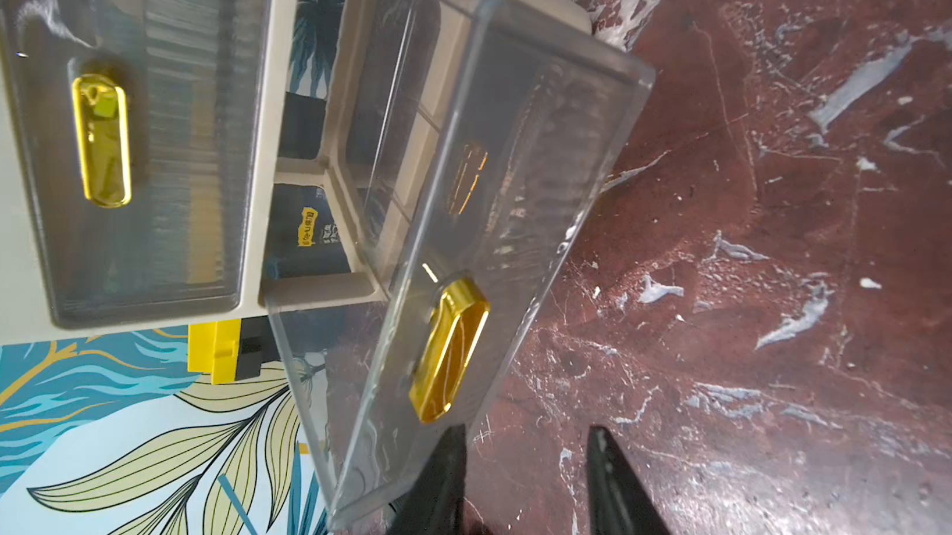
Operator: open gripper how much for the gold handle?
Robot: My estimate is 0.014 m.
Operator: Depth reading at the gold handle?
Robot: Roughly 0.116 m.
